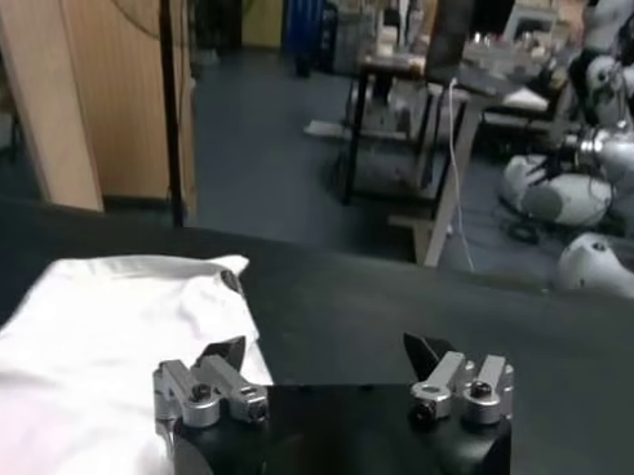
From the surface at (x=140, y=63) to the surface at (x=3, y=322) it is 1.6 metres.
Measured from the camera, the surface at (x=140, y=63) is 1.7 metres away.
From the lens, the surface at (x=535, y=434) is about 0.3 metres away.
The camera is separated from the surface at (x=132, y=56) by 1.7 metres.
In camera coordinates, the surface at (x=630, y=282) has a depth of 1.4 metres.
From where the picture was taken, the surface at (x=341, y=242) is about 2.1 metres away.
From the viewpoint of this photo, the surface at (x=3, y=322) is 0.3 metres away.
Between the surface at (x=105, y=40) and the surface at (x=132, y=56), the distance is 0.1 metres.
